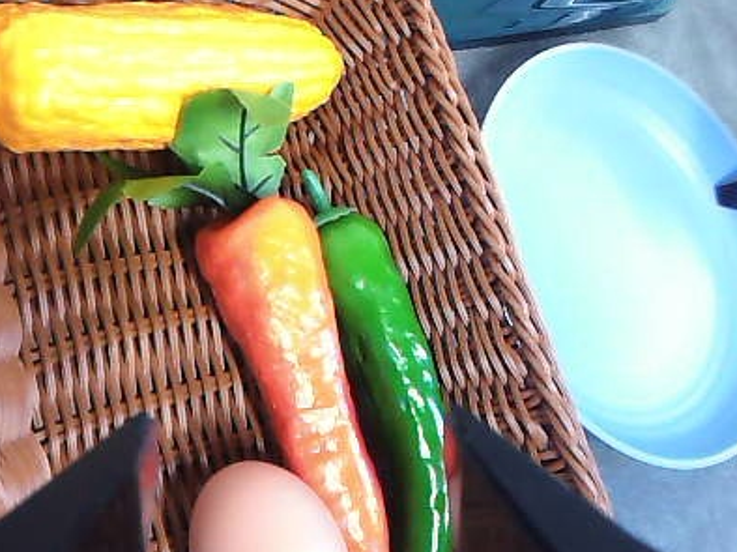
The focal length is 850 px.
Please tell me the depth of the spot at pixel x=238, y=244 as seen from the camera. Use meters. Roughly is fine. 0.27 m.
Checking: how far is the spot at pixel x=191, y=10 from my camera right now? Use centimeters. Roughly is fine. 27 cm.
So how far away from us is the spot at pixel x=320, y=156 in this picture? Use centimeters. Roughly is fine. 34 cm.
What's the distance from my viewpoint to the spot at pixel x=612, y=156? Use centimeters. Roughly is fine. 45 cm.
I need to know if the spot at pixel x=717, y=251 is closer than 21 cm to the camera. No.
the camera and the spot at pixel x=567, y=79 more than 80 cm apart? No.
